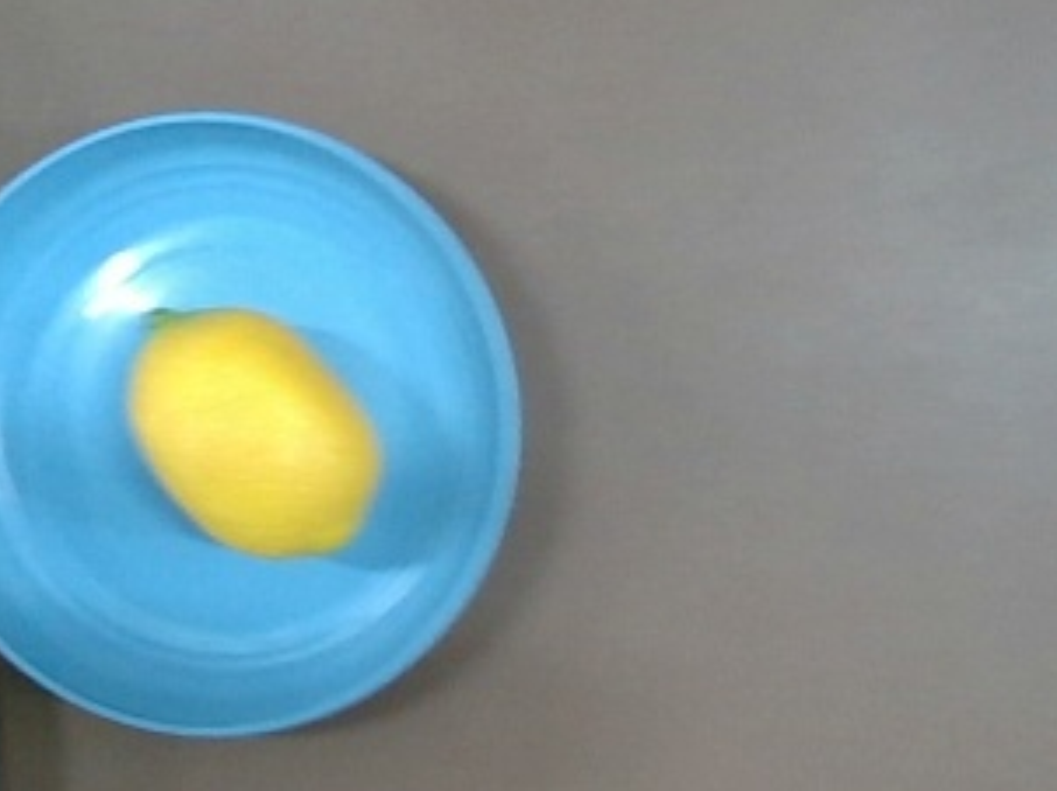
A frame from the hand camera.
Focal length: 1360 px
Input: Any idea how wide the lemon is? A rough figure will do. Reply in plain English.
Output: Something like 6 cm.
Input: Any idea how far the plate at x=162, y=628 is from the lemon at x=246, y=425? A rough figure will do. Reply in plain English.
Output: Roughly 9 cm.
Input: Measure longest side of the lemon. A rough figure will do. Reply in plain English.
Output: About 9 cm.
